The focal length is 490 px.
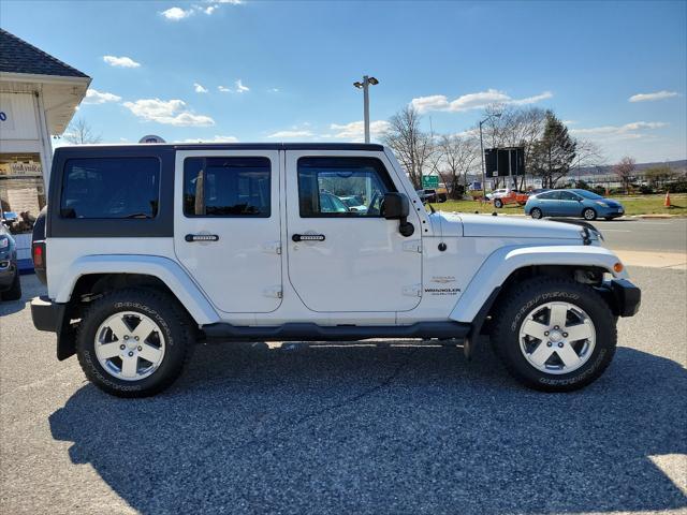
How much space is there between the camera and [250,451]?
3.02 meters

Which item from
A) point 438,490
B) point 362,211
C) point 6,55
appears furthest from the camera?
point 6,55

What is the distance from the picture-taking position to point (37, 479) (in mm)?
2803

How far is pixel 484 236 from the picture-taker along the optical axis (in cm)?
375

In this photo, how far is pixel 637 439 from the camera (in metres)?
3.01

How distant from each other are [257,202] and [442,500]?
2.41 meters

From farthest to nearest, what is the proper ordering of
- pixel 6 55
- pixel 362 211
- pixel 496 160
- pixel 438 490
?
pixel 496 160
pixel 6 55
pixel 362 211
pixel 438 490

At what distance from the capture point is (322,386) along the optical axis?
400 centimetres

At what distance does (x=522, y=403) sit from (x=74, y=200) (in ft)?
12.2

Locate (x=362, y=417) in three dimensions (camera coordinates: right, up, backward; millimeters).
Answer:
(130, -1110, -3412)

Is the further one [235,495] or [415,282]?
[415,282]

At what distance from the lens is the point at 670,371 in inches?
160

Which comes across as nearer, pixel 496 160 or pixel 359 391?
pixel 359 391

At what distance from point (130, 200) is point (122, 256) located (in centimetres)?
45

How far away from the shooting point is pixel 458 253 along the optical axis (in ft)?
12.3

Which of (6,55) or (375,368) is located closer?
(375,368)

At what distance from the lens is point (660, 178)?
148 ft

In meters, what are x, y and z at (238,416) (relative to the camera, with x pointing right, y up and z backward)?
(-0.74, -1.13, -3.49)

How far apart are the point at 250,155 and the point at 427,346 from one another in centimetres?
257

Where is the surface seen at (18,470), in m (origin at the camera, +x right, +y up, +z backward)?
(-1.90, -1.25, -2.89)

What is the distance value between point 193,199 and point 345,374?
1924 millimetres

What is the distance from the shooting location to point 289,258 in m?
3.76

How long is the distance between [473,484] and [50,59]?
1335cm
